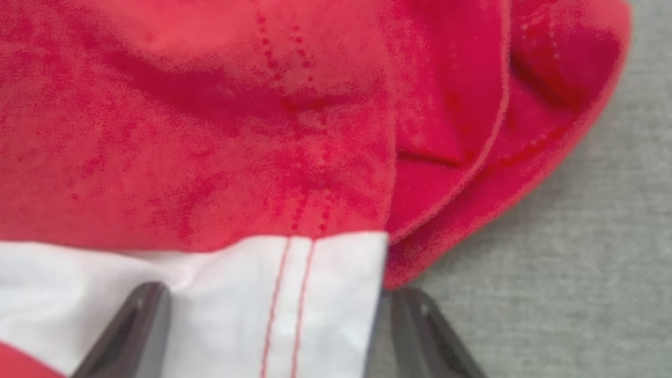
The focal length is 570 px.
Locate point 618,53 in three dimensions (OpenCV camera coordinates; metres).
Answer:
(0.047, -0.022, 0.102)

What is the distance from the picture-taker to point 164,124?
10.6 cm

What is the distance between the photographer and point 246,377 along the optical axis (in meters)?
0.09

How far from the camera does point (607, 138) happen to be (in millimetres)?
110

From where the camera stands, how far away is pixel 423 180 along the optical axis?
10.8 cm

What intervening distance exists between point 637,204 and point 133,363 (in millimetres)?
87

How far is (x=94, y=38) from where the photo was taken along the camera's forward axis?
10.3 centimetres

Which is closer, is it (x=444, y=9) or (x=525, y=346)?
(x=525, y=346)

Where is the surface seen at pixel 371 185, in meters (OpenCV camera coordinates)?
(0.006, 0.000, 0.102)

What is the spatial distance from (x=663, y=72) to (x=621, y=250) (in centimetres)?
4.2

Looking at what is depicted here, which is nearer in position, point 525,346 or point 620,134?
point 525,346

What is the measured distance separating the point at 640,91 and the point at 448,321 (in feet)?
0.20

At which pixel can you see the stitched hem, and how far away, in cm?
(289, 345), 9.2 cm

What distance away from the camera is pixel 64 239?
0.11m

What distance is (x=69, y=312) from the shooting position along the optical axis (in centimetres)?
10.1

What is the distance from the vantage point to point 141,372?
81 mm

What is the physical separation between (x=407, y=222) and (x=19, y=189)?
7.6 centimetres
